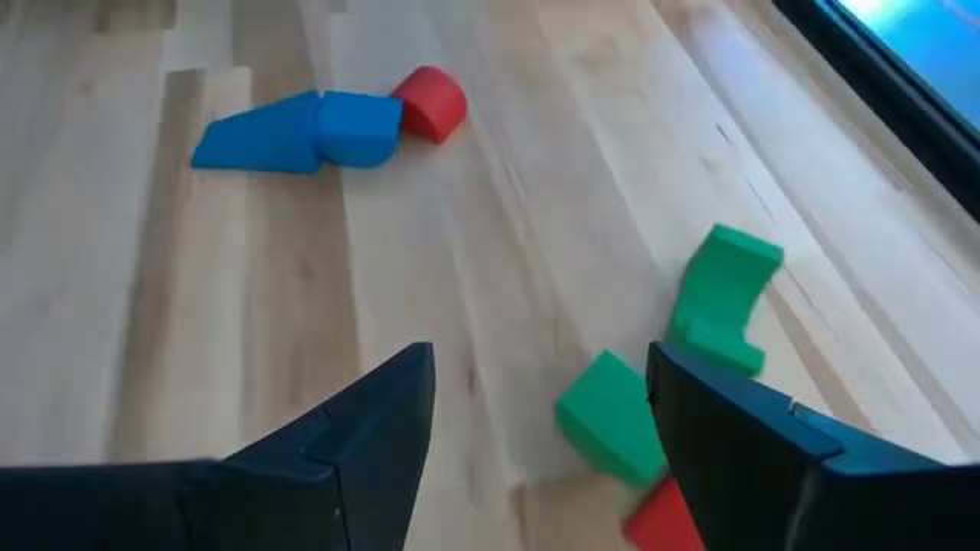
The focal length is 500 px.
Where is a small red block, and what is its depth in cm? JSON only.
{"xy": [431, 92], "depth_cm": 25.0}
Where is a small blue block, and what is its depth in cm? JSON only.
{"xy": [359, 120], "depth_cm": 23.2}
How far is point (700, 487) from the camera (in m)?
0.084
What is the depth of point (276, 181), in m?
0.235
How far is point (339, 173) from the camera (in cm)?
24.2
